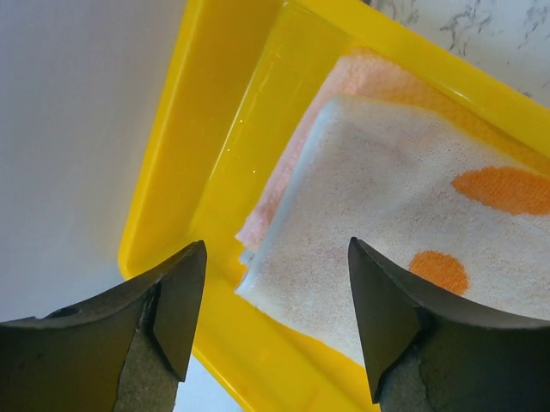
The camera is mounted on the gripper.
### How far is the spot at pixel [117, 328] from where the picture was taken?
About 7.0 cm.

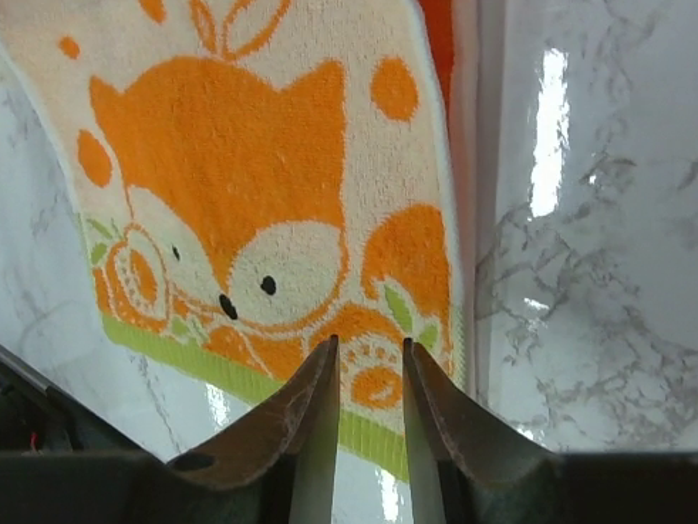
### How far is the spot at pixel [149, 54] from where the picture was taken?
About 22.7 cm.

